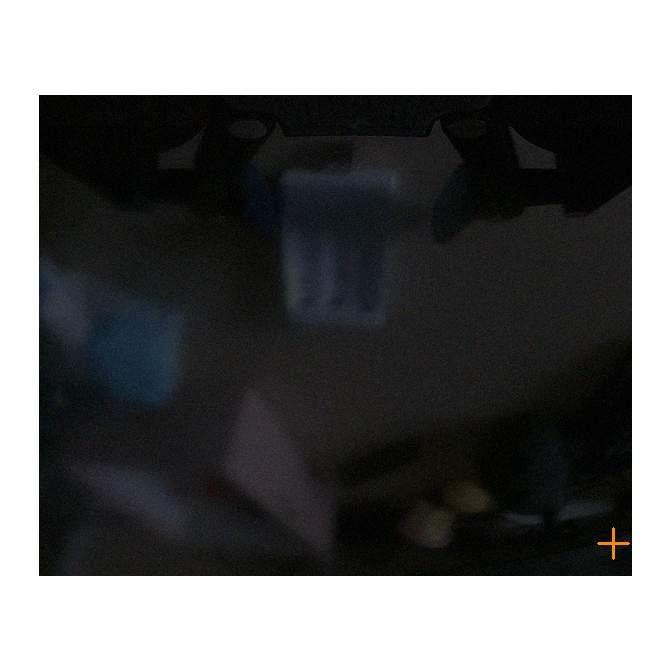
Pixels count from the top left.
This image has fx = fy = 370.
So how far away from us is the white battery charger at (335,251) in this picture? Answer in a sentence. Its depth is about 14.6 centimeters.
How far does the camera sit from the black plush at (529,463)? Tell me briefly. Depth: 21.9 centimeters.
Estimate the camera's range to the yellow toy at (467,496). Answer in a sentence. It's about 32.0 centimeters away.
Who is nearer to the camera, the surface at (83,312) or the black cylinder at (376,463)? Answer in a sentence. The surface at (83,312) is in front.
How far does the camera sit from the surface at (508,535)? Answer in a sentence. The surface at (508,535) sits about 38.6 centimeters away.
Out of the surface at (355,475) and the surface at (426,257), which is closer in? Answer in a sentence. The closer one is the surface at (426,257).
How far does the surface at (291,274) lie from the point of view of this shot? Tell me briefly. Approximately 15.2 centimeters.
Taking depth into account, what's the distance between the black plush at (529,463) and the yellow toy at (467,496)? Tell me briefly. roughly 12.2 centimeters
